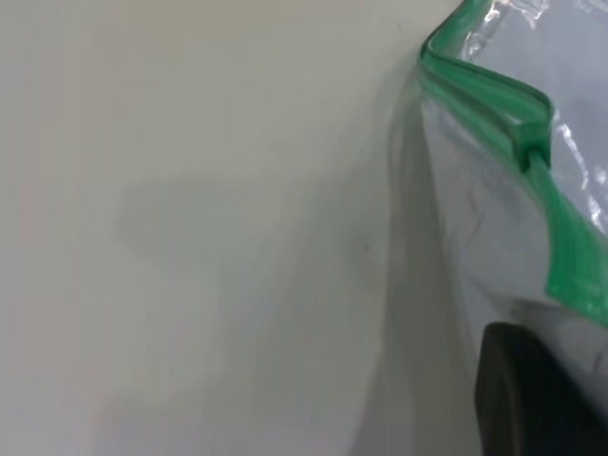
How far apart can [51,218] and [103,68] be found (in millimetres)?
78

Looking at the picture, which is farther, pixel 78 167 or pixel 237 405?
pixel 78 167

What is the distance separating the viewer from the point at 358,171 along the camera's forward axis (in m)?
0.24

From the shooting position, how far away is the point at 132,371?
188mm

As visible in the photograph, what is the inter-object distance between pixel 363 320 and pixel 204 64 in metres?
0.14

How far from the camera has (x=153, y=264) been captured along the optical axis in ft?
0.68

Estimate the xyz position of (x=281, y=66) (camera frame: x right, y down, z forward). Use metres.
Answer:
(-0.013, -0.077, 0.266)

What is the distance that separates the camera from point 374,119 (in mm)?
255

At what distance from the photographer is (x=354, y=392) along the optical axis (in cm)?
19.2

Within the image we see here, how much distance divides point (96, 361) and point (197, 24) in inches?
6.49

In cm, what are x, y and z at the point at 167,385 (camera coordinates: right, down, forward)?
(-4.6, 4.8, 18.7)

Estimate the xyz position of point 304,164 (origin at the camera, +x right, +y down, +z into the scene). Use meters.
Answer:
(-0.002, -0.029, 0.239)

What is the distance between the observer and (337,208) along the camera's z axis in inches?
9.02

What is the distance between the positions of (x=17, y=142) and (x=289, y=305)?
0.410 ft

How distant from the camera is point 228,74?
26.0 cm

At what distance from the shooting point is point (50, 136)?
0.23 meters

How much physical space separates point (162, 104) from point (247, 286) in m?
0.09

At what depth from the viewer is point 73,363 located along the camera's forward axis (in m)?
0.19

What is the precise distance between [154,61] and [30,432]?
0.527 feet

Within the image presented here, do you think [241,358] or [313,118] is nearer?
[241,358]

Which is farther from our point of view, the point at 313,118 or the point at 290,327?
the point at 313,118
